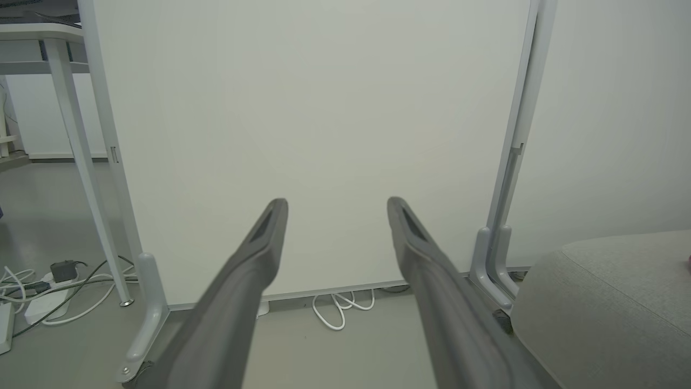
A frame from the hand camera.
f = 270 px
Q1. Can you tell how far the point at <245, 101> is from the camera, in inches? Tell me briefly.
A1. In camera coordinates, the point at <245, 101> has a depth of 23.1 inches.

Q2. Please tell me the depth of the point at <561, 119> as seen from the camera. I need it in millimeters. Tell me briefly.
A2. Seen from the camera, the point at <561, 119> lies at a depth of 744 millimeters.

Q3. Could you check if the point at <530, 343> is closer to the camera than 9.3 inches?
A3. No.

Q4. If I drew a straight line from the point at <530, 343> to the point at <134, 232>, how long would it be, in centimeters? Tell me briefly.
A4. The distance of the point at <530, 343> from the point at <134, 232> is about 94.8 centimeters.

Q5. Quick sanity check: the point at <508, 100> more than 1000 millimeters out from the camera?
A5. No.

